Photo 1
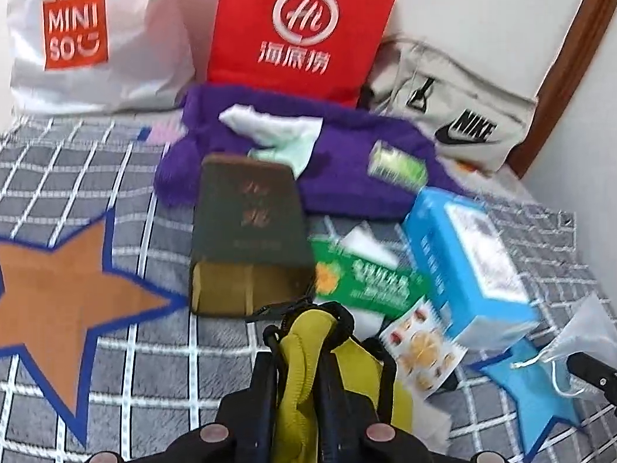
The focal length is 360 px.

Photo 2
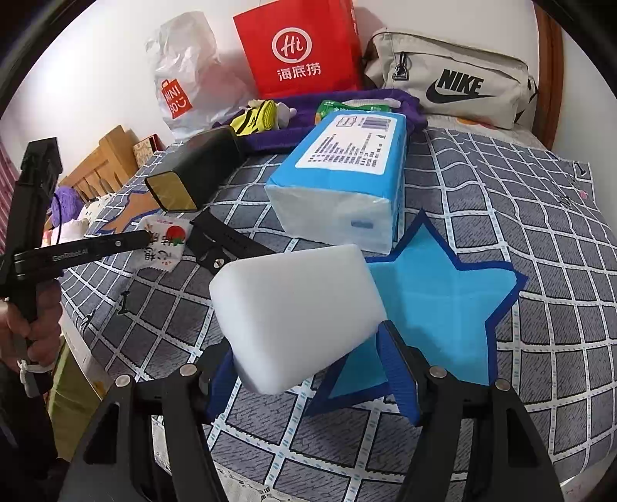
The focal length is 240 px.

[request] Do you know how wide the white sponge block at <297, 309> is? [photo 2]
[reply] 5.5 cm
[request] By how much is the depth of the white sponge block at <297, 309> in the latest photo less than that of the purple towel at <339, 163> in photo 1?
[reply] 33.5 cm
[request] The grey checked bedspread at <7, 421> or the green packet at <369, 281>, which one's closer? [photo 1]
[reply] the grey checked bedspread
